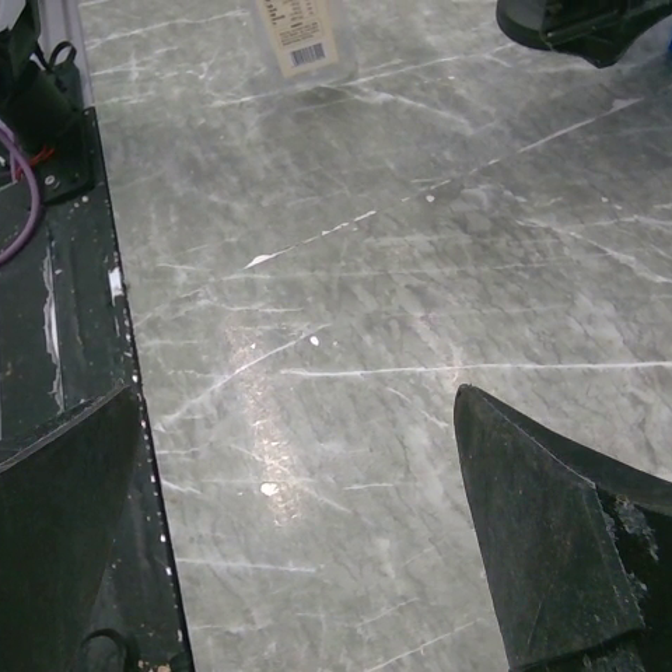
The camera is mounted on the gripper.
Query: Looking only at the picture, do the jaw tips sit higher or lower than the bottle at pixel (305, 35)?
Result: Lower
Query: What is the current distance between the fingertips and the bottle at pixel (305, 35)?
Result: Roughly 15.9 inches
